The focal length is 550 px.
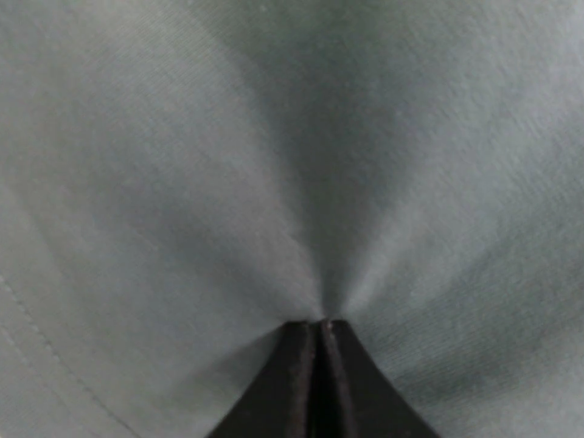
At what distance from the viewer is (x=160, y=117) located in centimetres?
9.7

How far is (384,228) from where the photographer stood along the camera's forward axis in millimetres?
102

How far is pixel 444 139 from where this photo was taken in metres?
0.095

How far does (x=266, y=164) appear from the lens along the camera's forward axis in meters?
0.100

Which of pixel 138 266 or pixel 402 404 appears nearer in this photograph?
pixel 402 404

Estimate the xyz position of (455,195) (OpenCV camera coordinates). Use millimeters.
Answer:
(30, -4, 99)

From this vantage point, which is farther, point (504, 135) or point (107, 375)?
point (107, 375)

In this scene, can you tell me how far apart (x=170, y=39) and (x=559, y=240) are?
0.078m

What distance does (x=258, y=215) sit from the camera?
0.340 ft

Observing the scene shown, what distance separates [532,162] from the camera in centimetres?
9.6

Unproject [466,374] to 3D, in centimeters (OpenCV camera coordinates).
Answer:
(3.6, 3.2, 11.3)

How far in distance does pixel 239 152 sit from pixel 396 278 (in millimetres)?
39

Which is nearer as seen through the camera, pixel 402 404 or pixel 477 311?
pixel 402 404

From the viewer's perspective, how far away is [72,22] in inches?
3.51

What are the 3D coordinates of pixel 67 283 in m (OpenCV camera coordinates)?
(-0.045, 0.013, 0.111)

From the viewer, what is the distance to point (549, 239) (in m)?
0.102

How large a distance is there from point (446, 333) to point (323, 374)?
2.9cm

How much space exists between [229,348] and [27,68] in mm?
64

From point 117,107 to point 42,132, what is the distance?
0.014 meters

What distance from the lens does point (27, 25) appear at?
89mm
